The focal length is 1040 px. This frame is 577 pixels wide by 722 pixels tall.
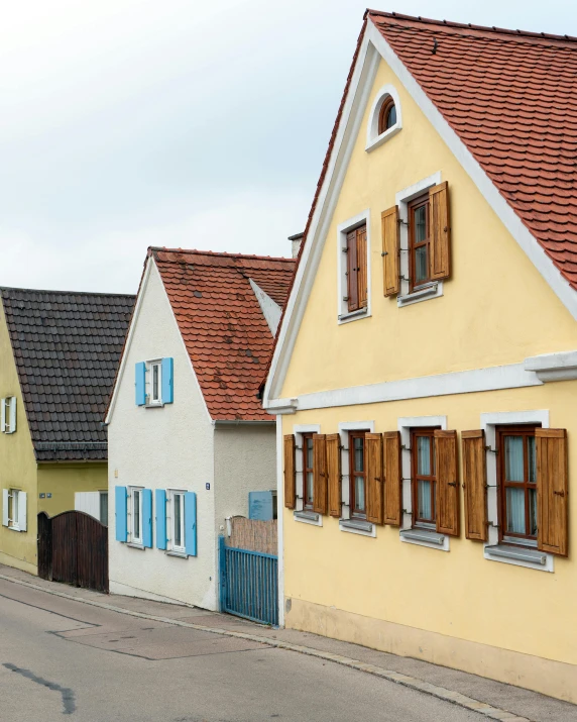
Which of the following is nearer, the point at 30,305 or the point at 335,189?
the point at 335,189

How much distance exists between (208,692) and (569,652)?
377 centimetres

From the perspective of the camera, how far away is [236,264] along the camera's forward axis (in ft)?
74.7

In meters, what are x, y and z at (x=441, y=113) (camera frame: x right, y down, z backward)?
(1.71, -2.76, -11.64)

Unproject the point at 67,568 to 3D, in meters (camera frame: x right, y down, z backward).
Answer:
(-5.56, 5.19, -26.14)

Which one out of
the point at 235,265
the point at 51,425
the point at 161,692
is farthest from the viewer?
the point at 51,425

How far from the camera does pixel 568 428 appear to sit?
9.55m

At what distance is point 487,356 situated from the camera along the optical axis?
35.8 ft

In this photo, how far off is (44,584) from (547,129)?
18703 millimetres

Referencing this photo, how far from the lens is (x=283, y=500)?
16312 millimetres

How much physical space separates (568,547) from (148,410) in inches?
540

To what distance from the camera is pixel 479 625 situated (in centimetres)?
1100

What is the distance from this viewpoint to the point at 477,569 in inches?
436

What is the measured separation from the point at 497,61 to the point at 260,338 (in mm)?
8740

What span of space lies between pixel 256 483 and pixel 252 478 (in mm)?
132

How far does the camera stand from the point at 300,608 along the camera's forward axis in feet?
51.4

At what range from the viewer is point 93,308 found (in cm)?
3256

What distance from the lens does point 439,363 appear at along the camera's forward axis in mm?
11914

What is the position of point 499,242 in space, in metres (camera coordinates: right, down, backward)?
(2.16, -1.21, -10.66)

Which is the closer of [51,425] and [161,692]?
[161,692]

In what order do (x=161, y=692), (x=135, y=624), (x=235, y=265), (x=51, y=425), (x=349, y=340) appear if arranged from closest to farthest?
(x=161, y=692) < (x=349, y=340) < (x=135, y=624) < (x=235, y=265) < (x=51, y=425)

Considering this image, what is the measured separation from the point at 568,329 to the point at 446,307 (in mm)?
2422

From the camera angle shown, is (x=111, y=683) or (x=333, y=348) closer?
(x=111, y=683)
